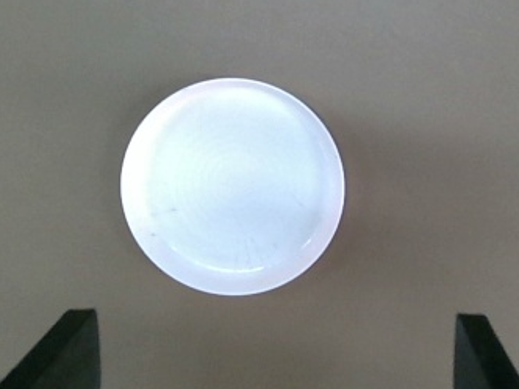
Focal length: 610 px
What is the Euclidean distance from the gripper fingertips to the pink plate at pixel column 232, row 186? Tell me briefly. Answer: The pink plate at pixel column 232, row 186 is 35.6 cm away.
